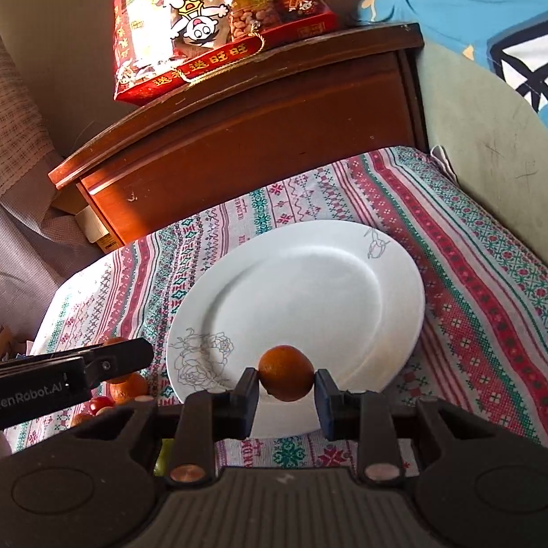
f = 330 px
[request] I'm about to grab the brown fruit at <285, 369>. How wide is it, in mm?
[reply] 26 millimetres.
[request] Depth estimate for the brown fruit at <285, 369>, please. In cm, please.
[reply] 13.7 centimetres.
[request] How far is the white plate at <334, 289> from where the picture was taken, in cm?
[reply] 25.0 centimetres.
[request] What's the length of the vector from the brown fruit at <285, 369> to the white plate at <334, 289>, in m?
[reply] 0.125 metres.
